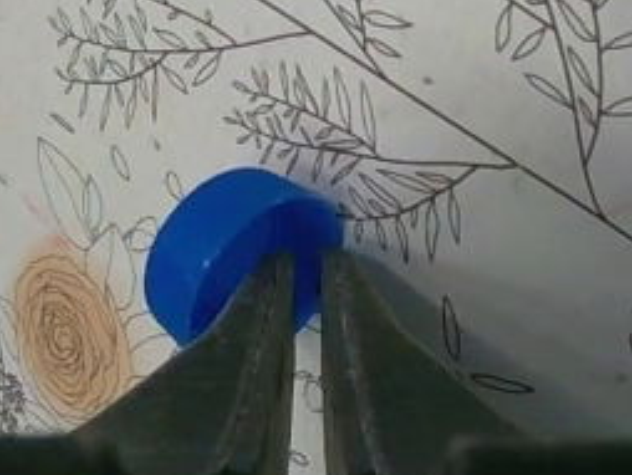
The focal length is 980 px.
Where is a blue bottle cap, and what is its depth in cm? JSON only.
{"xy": [247, 215], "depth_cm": 14.2}
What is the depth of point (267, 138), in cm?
16.3
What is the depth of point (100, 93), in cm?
19.0
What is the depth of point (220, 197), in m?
0.14
